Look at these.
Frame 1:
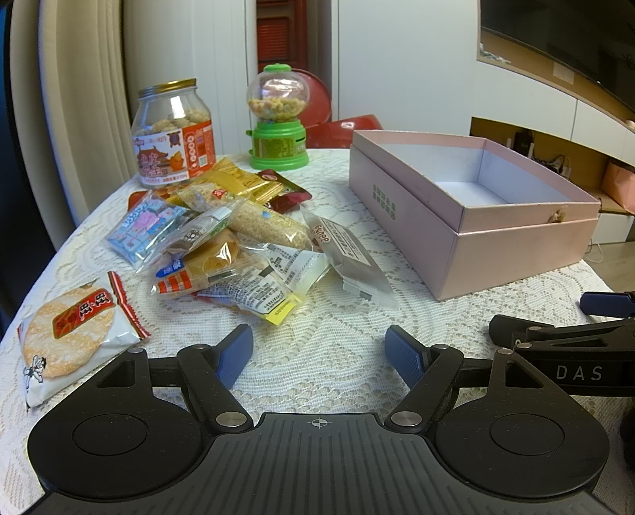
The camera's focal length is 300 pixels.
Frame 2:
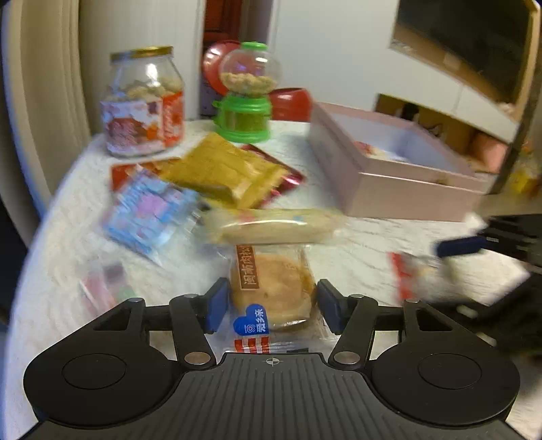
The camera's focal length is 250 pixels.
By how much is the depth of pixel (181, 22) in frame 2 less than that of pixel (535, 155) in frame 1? 761 millimeters
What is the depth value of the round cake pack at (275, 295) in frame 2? 137 millimeters
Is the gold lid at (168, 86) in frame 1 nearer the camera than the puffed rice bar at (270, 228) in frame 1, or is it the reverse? the puffed rice bar
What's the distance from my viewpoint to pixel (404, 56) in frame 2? 730 millimeters
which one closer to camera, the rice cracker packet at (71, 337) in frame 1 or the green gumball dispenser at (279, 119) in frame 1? the rice cracker packet
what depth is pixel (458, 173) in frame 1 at 359 millimeters
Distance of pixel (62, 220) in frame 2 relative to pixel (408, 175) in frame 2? 350 millimeters
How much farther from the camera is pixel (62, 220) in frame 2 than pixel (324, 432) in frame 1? 130 millimeters
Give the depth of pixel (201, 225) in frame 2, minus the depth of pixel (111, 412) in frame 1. 160 millimeters
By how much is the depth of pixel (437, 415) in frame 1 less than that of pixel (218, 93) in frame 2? 560 millimeters
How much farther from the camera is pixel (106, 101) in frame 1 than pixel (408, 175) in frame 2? 163 millimeters
